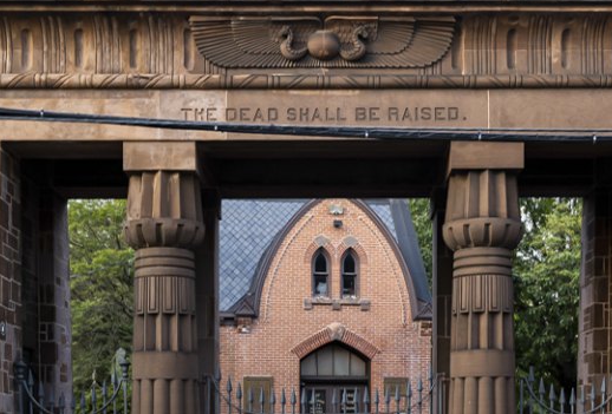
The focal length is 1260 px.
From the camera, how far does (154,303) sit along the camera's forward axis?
52.0ft

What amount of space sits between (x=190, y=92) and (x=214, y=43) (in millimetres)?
687

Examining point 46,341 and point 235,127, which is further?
point 46,341

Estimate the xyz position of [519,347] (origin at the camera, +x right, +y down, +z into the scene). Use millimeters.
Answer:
(6308, 4155, 37019)

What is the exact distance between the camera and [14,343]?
16297 millimetres

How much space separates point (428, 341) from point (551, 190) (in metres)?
16.9

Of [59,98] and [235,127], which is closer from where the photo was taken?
[235,127]

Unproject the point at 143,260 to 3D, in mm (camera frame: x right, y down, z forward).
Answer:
(-2064, 676, 16009)

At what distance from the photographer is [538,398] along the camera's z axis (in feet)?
53.7

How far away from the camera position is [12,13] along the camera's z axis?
15.7 m

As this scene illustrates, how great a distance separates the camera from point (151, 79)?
1590 centimetres

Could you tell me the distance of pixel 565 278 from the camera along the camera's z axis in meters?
35.7

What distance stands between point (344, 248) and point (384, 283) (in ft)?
5.07

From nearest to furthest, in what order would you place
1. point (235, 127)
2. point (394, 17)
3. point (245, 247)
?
1. point (235, 127)
2. point (394, 17)
3. point (245, 247)

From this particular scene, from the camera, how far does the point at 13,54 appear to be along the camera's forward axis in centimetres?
1597

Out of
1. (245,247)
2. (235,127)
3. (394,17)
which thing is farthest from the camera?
(245,247)

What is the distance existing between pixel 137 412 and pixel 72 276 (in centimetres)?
2197

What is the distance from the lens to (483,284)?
15628 mm

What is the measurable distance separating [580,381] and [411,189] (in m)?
3.82

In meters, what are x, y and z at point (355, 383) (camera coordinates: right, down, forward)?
(1.38, 5.00, 35.33)

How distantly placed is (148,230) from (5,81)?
2.57 metres

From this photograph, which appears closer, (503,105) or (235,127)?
(235,127)

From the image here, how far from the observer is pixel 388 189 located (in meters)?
19.1
